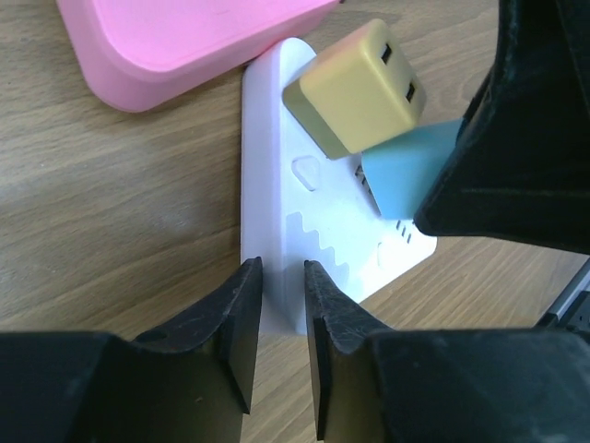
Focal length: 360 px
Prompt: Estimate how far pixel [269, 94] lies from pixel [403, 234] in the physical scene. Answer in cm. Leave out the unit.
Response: 10.8

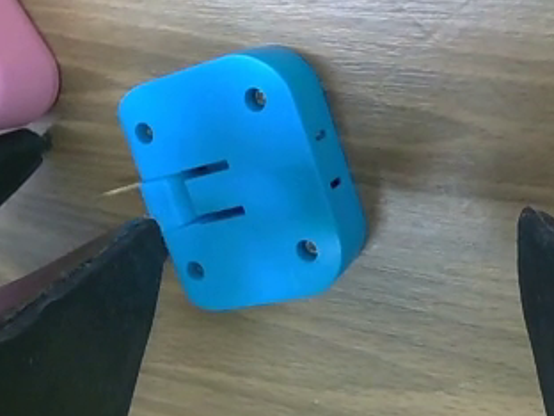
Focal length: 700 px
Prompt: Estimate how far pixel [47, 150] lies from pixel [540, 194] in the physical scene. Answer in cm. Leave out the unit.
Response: 15.2

